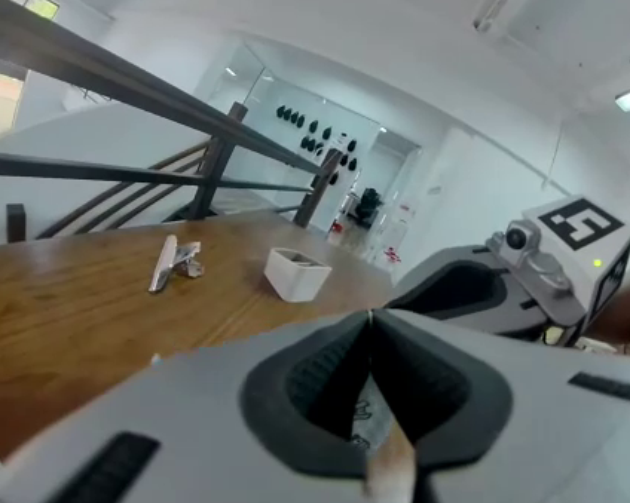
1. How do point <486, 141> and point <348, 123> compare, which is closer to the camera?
point <486, 141>
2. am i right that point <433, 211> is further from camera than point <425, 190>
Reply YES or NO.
NO
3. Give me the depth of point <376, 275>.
roughly 86 centimeters
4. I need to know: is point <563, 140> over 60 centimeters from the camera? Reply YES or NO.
YES
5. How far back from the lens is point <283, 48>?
roughly 217 centimeters
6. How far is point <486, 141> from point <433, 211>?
roughly 101 centimeters
